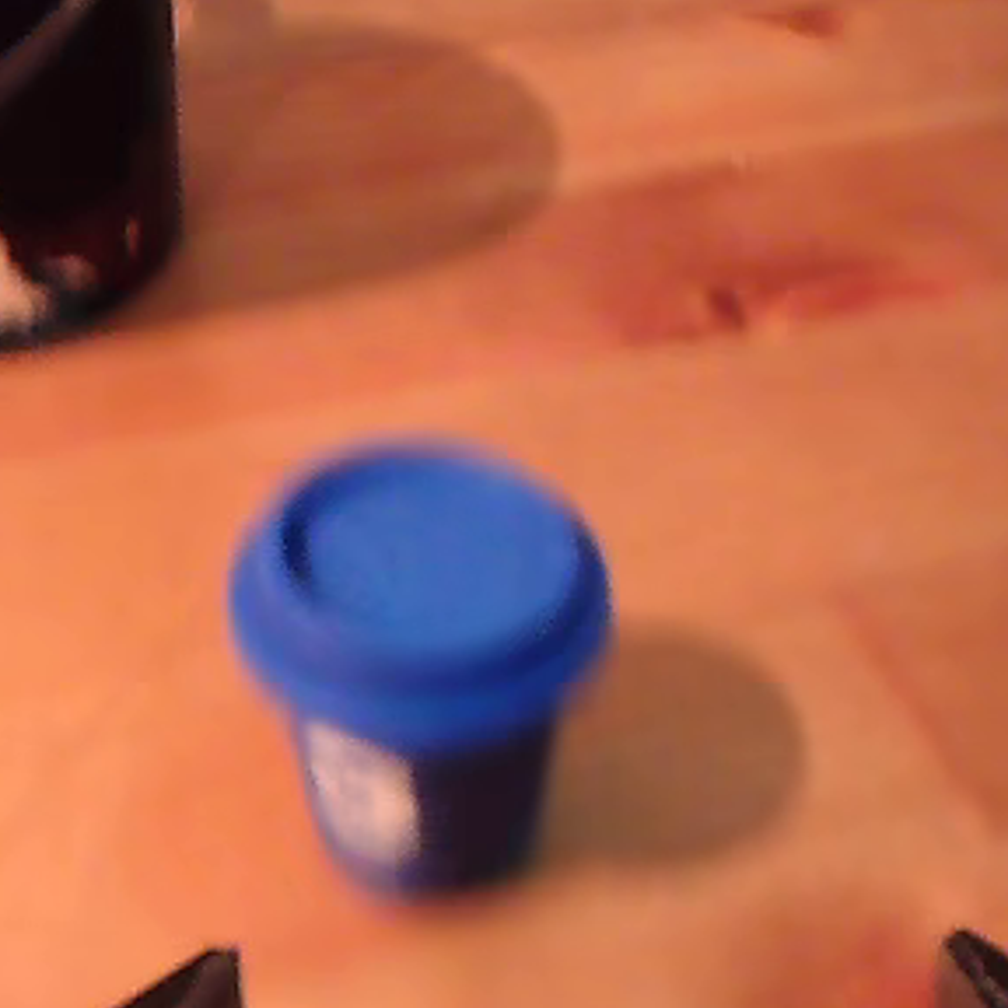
Q: Teleop here, how wide is the blue lid at (418, 600) so I can set the jaws? (Unit: metres)
A: ~0.033m
